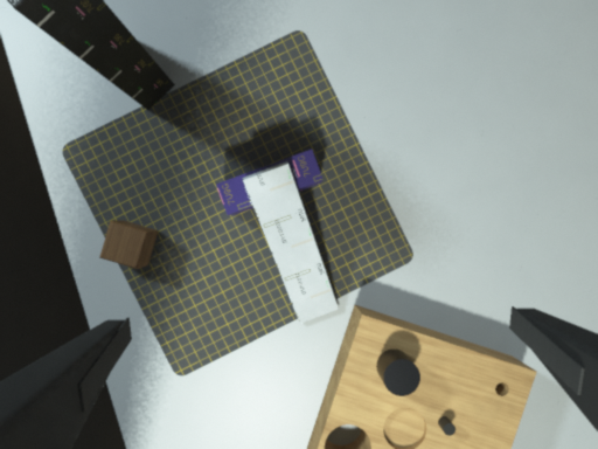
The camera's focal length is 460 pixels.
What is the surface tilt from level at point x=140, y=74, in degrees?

90

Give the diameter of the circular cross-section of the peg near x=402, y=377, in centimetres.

3.6

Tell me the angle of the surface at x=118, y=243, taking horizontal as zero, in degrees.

0

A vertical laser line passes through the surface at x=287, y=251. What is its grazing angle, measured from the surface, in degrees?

67

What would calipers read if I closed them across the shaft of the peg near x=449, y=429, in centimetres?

1.3

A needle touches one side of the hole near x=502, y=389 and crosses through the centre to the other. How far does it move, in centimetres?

1.4

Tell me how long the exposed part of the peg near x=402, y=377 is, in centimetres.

3.5

